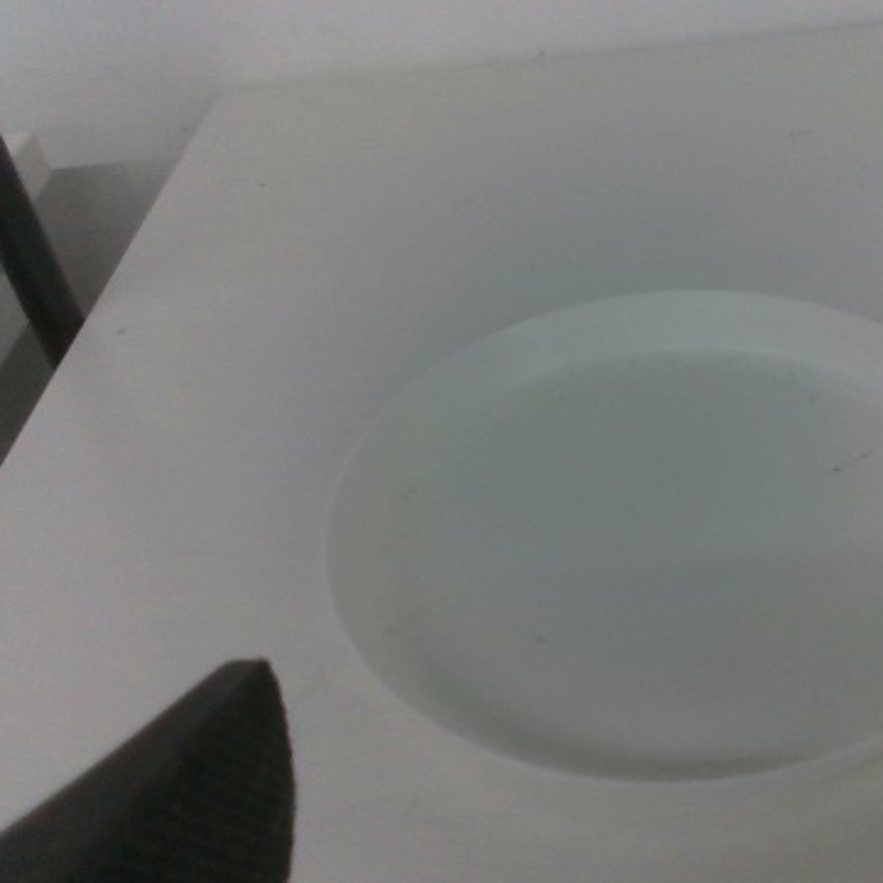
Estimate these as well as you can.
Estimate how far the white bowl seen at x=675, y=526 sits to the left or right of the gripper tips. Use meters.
0.017 meters to the right
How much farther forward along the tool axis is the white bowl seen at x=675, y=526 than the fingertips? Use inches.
Approx. 7.0 inches
